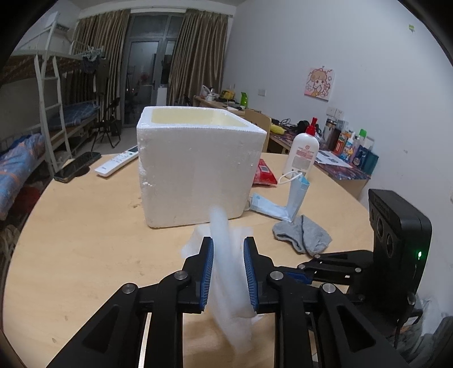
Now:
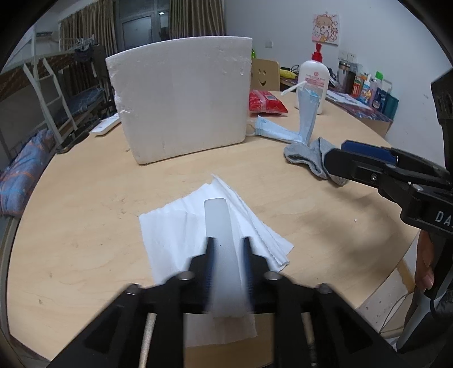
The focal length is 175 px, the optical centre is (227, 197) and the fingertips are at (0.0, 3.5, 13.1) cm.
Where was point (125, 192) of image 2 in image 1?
[140, 254]
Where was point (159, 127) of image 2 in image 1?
[175, 202]
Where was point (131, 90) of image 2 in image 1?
[156, 165]
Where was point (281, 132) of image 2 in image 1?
[272, 209]
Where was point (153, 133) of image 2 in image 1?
[169, 206]
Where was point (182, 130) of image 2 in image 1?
[193, 206]
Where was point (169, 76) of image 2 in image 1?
[192, 161]
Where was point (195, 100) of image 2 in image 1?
[209, 184]
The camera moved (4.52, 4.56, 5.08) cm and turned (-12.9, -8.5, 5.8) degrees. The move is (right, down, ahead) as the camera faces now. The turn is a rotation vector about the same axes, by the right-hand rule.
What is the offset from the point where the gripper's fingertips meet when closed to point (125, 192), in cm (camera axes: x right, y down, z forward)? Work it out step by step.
Match in image 1: (140, 254)
Lens distortion: significant, but it mostly cancels in the depth
Without the rotation = (140, 254) rotated by (12.9, 8.5, -5.8) degrees = (177, 217)
Disparity in x = 177 − 125 = 52 px
Pixels from centre = 177 − 227 = -50 px
Depth = (focal length × move right − pixels from centre × move ahead) ÷ disparity = (175 × 4.52 − (-50) × 5.08) ÷ 52 = (791 − (-254)) ÷ 52 = 1045 ÷ 52 = 20.1 cm
Right of the camera ≈ -13.4 cm
Down from the camera ≈ -0.7 cm
Offset = (right, down, depth) − fingertips = (-13.4, -0.7, 20.1) − (0.0, 3.5, 13.1) = (-13.4, -4.2, 7.0) cm
Between the fingers? no
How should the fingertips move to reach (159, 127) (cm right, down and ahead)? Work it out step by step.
Match in image 1: (175, 202)
Lens distortion: too large to triangulate
Depth by eye ≈ 19.4 cm
Right of the camera ≈ -8.5 cm
Down from the camera ≈ -8.7 cm
Offset = (right, down, depth) − fingertips = (-8.5, -8.7, 19.4) − (0.0, 3.5, 13.1) = (-8.5, -12.2, 6.3) cm
Between the fingers? no
